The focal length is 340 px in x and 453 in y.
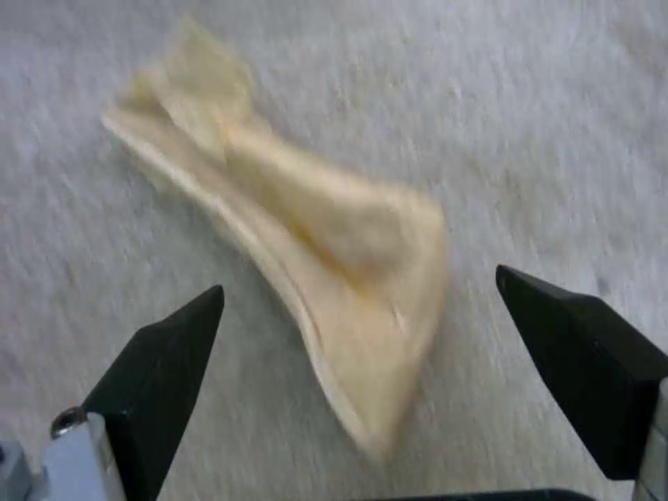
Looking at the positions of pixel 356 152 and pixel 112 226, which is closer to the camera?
pixel 112 226

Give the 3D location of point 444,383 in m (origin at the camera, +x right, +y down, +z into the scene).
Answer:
(0.055, 0.051, 0.169)

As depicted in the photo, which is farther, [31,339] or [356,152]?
[356,152]

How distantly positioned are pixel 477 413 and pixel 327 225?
10.1cm

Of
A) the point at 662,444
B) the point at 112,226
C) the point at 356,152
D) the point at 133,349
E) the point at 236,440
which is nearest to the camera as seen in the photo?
the point at 662,444

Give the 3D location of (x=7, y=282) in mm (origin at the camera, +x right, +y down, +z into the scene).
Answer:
(-152, 13, 158)

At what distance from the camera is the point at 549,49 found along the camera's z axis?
30.4cm

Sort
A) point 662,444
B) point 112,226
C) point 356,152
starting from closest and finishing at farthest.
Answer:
point 662,444 < point 112,226 < point 356,152

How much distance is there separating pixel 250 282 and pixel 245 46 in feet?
0.469

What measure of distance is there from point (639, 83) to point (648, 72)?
0.075 ft

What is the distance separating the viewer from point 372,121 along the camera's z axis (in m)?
0.235

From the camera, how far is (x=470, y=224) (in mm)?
211

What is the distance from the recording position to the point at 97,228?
0.175 m

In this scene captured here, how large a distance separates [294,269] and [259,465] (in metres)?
0.064

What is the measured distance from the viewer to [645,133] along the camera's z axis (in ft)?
0.898

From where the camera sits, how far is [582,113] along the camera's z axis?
273 mm

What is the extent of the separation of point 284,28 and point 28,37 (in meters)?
0.166

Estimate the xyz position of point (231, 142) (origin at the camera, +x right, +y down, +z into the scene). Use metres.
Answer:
(-0.045, -0.034, 0.149)

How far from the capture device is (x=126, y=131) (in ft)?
0.548

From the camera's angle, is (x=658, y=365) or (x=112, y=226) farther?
(x=112, y=226)

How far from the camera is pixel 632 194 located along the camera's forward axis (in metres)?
0.243

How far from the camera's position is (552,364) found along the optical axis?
0.098 m

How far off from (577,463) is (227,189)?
0.626 feet
